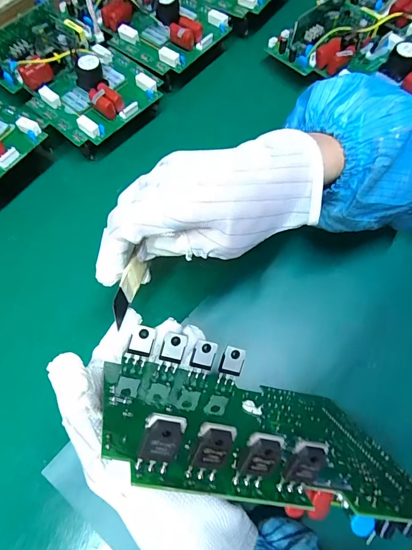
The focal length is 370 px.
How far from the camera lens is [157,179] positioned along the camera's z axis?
9.12 inches

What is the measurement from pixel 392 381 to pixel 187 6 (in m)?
0.460

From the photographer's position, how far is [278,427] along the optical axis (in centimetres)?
21.9

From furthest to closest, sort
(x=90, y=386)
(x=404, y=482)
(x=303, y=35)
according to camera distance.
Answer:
(x=303, y=35), (x=404, y=482), (x=90, y=386)

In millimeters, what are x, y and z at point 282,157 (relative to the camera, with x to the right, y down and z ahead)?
(47, -73, 239)

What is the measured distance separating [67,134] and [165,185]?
0.191 m

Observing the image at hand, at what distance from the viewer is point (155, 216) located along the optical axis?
0.693 feet

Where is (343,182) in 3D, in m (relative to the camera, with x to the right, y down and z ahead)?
(0.093, -0.062, 0.264)

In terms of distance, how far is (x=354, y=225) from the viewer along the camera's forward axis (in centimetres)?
28.9

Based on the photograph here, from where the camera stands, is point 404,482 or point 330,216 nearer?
point 404,482

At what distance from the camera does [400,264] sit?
34.2 centimetres

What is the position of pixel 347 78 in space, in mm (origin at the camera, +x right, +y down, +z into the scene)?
(100, -140, 282)

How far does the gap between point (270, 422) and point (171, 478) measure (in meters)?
0.095

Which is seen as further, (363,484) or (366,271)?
(366,271)

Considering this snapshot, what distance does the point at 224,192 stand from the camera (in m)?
0.219

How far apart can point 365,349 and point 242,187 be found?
199 mm

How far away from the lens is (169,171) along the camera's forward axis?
23.6cm

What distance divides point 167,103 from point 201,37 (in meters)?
0.077

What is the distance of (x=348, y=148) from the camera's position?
25.5 centimetres

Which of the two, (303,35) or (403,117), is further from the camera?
(303,35)

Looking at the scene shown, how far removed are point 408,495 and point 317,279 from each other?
0.609 feet

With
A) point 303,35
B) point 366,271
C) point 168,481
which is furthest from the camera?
point 303,35

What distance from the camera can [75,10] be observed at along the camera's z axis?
43.6 centimetres
